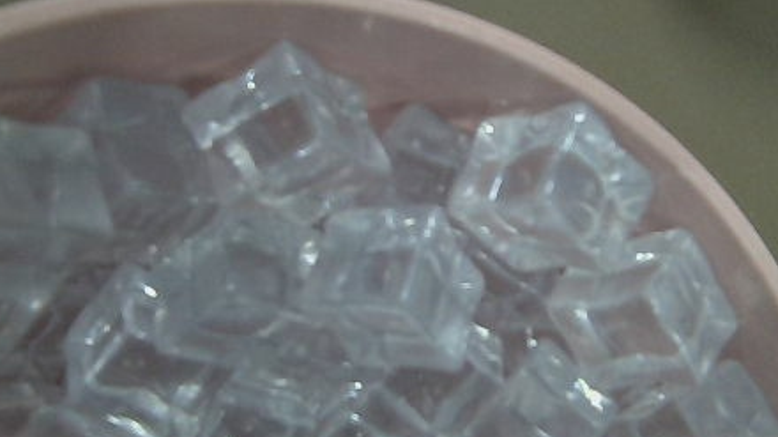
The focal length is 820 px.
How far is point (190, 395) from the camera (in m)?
0.149
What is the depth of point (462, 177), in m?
0.141
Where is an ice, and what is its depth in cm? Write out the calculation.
Position in the image: (547, 190)
Edge pixels: (483, 123), (606, 247)
Apparent size = √((606 - 483)² + (247 - 123)²) = 175 px
Physical size ≈ 2.9 cm
Depth = focal length × physical size / apparent size = 820 × 2.9 / 175 = 13.6 cm
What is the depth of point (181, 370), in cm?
14.6
